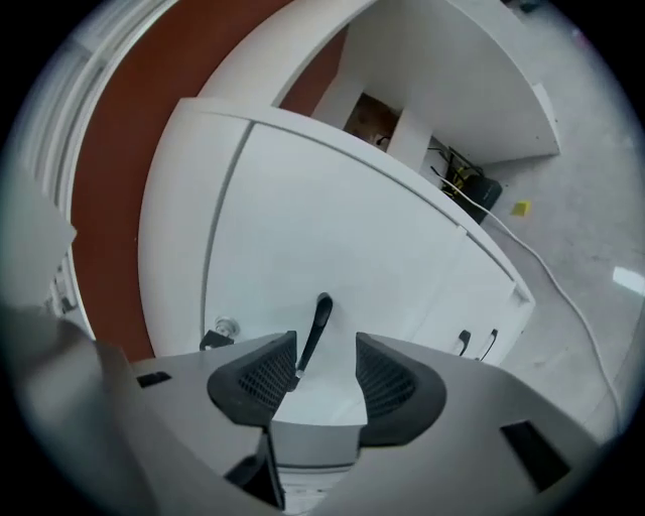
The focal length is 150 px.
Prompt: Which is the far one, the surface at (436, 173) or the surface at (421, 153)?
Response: My answer is the surface at (436, 173).

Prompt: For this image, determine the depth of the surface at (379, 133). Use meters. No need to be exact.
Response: 0.57 meters.

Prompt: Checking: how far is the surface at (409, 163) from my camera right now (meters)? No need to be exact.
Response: The surface at (409, 163) sits about 0.49 meters away.

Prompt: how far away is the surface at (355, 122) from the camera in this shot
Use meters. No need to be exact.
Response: The surface at (355, 122) sits about 0.54 meters away.

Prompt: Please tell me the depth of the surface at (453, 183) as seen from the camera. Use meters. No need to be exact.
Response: Close to 0.57 meters.

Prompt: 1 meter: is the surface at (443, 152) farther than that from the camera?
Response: Nope.

